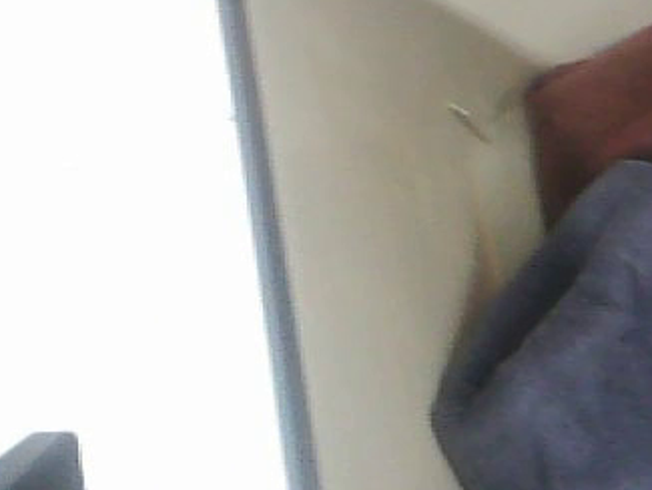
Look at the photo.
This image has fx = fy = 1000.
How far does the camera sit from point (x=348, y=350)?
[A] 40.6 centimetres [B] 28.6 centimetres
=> B
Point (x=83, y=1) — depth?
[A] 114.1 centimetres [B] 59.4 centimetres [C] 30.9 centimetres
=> B
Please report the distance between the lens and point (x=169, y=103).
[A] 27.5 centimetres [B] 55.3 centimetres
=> B
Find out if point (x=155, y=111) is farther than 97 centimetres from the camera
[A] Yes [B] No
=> B
